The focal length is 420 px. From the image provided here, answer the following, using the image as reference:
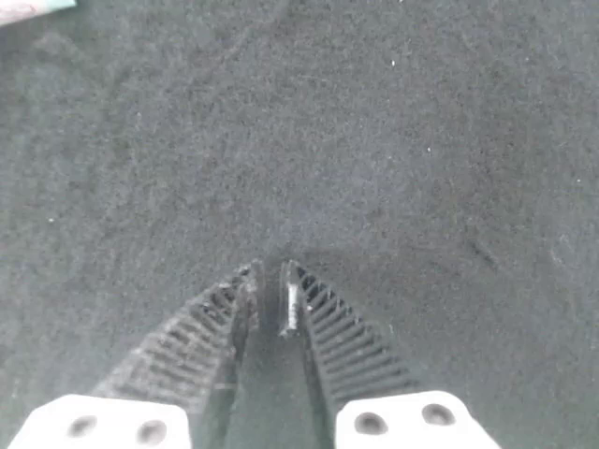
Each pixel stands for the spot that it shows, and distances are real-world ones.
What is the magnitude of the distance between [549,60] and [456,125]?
0.153 feet

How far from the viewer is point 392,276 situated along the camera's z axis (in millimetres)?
150

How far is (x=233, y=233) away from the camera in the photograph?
14.6 cm

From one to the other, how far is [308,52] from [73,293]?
0.375ft

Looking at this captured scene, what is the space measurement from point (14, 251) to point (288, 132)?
0.319ft

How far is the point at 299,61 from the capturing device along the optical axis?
0.152m

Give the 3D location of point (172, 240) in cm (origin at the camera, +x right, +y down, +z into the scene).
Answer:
(-4.1, 0.7, 14.3)

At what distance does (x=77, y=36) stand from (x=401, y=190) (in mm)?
120

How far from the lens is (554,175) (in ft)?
0.528

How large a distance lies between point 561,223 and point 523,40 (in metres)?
0.070

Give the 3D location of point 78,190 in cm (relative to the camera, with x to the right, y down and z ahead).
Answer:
(-7.1, -1.0, 14.0)

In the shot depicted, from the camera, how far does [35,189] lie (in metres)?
0.138

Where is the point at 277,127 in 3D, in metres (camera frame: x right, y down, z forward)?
(-0.006, -0.032, 0.149)

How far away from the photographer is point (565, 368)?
15.8 cm

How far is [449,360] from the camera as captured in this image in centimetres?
15.2

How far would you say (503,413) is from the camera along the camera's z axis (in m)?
0.154

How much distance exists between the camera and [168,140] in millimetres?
145

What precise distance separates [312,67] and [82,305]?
11.2cm
